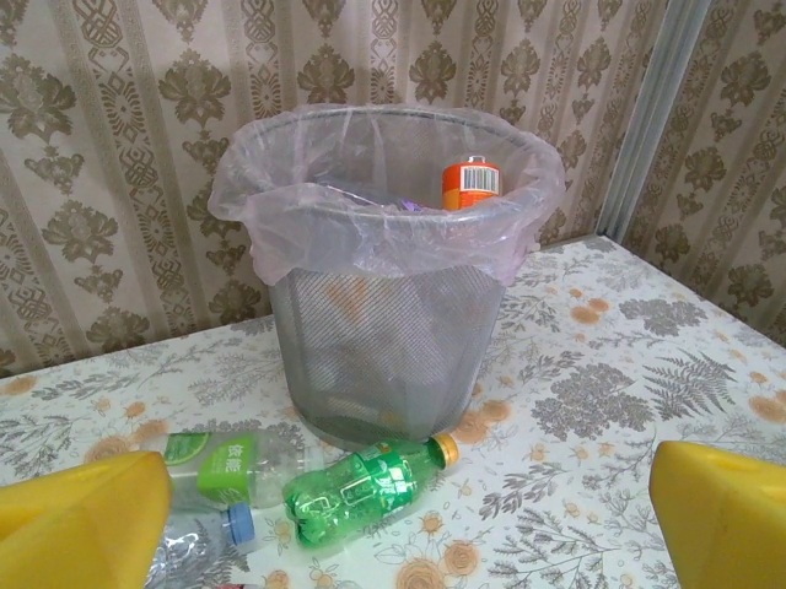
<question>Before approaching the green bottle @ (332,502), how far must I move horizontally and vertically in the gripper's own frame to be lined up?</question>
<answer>It's 5.6 centimeters to the left and 25.1 centimeters down.</answer>
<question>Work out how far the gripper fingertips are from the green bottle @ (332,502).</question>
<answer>It measures 33.0 centimeters.</answer>
